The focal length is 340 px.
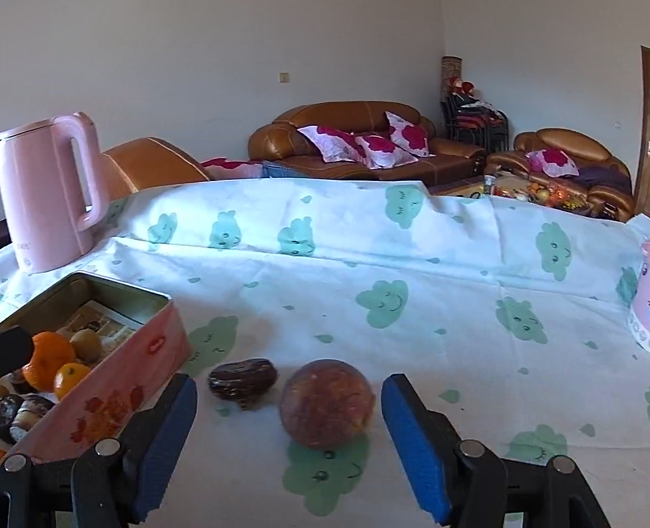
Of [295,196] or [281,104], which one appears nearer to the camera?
[295,196]

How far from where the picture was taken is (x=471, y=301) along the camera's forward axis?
28.7cm

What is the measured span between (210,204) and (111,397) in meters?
0.29

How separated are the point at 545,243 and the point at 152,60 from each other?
8.003 ft

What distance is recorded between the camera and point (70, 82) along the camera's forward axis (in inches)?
58.19

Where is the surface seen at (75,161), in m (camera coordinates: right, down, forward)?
(-0.349, -0.156, 0.376)

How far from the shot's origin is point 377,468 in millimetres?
155

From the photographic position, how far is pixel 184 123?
211.0cm

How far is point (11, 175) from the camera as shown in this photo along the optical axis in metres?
0.31

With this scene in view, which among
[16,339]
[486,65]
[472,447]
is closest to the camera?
[472,447]

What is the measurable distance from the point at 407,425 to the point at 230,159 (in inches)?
102.23

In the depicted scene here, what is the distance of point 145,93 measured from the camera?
185.1 cm

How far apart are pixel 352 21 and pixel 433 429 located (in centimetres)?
355.6

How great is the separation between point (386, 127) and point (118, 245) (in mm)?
2880

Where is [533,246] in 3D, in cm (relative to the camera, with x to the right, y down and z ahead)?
(21.9, -2.2, 31.0)

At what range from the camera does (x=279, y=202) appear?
39.6 centimetres

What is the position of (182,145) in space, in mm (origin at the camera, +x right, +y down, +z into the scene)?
(-977, -858, 2156)

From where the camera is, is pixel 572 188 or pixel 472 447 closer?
pixel 472 447

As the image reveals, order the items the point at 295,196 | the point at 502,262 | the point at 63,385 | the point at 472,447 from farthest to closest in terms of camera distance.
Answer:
the point at 295,196, the point at 502,262, the point at 63,385, the point at 472,447

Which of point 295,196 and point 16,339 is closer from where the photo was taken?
point 16,339

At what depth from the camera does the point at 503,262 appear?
1.031ft

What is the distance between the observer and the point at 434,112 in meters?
3.77

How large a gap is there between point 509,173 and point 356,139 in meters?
1.38
